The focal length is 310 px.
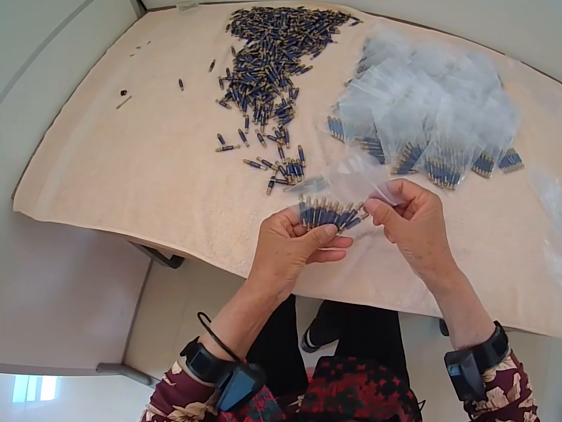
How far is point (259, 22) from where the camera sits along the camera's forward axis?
63.4cm

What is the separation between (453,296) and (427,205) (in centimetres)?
10.1

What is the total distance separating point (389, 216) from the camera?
1.033 feet

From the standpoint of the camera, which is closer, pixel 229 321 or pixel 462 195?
pixel 229 321

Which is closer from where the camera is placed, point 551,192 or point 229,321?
point 229,321

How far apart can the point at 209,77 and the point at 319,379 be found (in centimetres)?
60.7

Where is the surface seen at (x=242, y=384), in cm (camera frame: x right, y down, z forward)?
(-4.5, 18.3, 29.3)

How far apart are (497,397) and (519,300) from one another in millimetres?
164

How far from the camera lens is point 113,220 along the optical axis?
1.495 ft

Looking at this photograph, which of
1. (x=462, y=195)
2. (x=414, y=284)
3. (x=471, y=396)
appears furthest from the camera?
(x=462, y=195)

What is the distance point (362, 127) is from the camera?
18.42 inches

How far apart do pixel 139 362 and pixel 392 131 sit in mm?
1207

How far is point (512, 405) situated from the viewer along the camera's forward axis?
22.9cm

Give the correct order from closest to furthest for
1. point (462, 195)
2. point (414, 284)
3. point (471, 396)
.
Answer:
point (471, 396), point (414, 284), point (462, 195)

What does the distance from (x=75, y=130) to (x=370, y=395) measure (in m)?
0.795

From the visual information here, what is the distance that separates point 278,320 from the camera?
2.000ft

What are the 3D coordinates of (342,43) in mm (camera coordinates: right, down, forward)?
(123, -366, 598)

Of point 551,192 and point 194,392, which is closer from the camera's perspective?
point 194,392

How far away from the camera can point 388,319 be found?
2.084ft

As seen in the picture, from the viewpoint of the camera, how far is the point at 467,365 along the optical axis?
0.246 metres

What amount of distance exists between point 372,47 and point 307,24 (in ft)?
0.522

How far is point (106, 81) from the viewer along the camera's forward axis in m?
0.629

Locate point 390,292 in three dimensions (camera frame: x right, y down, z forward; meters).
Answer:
(0.141, 0.104, 0.373)
